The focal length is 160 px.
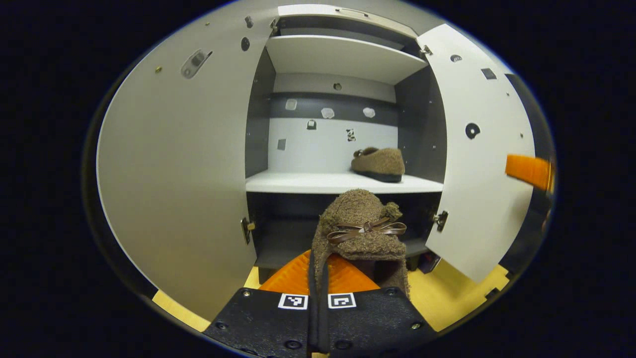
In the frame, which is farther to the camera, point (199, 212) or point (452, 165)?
point (452, 165)

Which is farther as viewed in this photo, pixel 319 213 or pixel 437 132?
pixel 319 213

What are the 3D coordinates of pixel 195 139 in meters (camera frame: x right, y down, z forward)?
(-0.127, -0.049, 0.123)

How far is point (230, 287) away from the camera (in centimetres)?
16.9

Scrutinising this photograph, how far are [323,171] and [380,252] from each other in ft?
1.48

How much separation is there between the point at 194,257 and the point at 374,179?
37.1cm

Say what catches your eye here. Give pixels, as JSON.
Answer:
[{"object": "brown fuzzy slipper", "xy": [360, 226]}]

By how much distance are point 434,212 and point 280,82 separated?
0.68 m

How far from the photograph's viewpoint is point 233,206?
0.740 ft

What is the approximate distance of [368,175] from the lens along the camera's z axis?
376mm

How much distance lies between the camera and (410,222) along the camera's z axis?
1.450ft

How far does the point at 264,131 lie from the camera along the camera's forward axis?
44.1 cm

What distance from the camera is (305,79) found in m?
0.46

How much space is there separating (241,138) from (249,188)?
4.12 inches

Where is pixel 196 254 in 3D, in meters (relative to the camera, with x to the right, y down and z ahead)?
(-0.132, 0.090, 0.117)

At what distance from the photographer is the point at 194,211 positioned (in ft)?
0.42

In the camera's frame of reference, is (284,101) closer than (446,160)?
No

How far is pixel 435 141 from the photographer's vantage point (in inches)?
13.20
